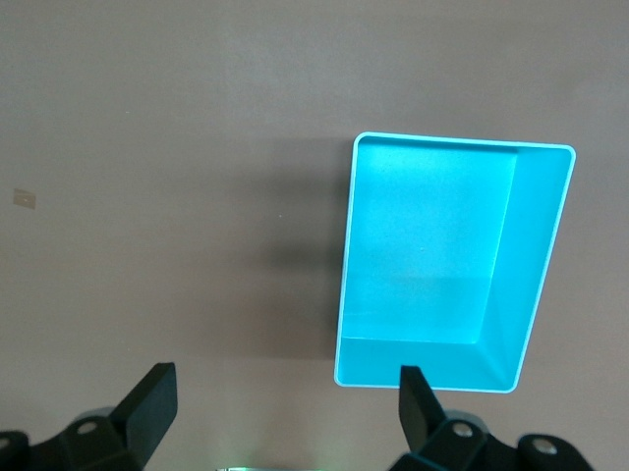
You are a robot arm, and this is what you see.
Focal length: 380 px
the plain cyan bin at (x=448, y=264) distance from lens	55.0 cm.
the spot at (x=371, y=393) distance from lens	61.5 cm.
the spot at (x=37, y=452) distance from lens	10.3 cm.
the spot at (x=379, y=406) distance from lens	62.3 cm.
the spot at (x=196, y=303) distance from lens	56.6 cm.
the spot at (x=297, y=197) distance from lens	52.0 cm.
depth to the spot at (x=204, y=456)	65.3 cm.
